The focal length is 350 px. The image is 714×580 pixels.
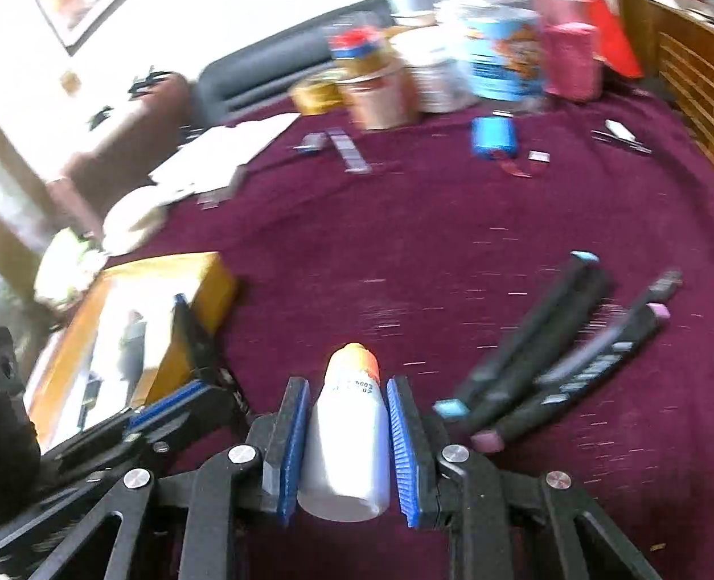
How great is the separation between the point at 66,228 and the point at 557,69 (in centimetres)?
244.3

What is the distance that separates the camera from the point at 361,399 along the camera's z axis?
0.10m

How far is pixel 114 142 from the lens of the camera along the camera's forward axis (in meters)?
1.15

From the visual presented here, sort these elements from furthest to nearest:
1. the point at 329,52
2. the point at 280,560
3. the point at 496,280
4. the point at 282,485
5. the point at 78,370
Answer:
1. the point at 329,52
2. the point at 78,370
3. the point at 496,280
4. the point at 280,560
5. the point at 282,485

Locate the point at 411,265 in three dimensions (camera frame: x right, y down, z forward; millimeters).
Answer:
(43, -19, 273)

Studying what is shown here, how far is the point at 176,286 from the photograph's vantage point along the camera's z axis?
0.36 m

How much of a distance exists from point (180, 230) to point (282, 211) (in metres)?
0.19

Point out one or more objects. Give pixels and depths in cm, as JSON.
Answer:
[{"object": "orange cap", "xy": [355, 360], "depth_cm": 12.3}, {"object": "tablecloth", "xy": [455, 234], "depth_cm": 27.8}, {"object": "yellow-edged box", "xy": [204, 279], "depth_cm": 28.6}]

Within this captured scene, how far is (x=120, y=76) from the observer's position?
1.51m

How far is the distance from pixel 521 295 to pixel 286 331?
0.18 metres

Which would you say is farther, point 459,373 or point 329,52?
point 329,52

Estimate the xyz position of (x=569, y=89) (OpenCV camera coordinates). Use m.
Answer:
(0.267, -0.250, 0.323)

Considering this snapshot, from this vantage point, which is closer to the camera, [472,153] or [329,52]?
[472,153]

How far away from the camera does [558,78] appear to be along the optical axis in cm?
32.3

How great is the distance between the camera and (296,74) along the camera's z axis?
4.307 ft

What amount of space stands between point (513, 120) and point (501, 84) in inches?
1.81

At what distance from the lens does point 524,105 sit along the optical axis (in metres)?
0.34

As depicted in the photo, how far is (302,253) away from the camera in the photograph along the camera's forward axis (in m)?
0.33
